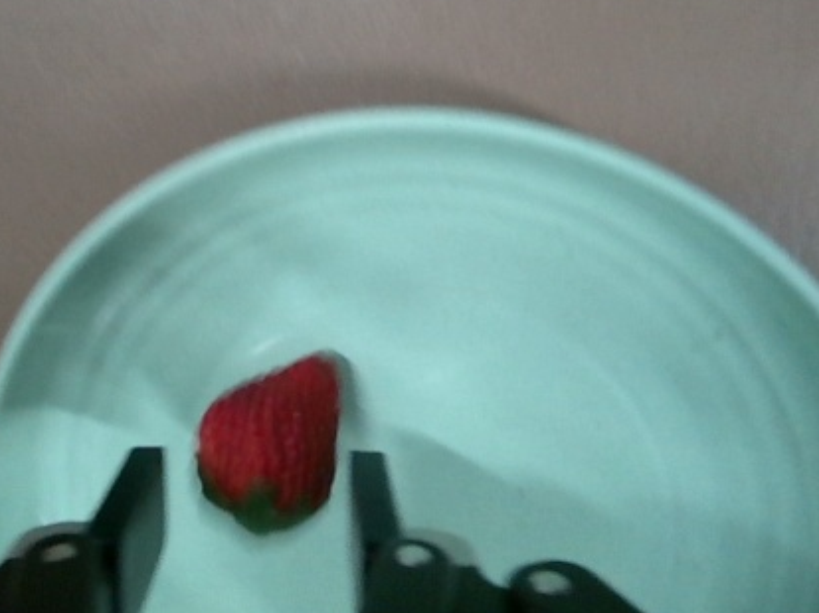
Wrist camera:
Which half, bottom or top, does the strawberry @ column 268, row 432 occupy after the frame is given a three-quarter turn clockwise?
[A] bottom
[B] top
[A] bottom
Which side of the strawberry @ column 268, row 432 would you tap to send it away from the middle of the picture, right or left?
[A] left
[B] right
[B] right
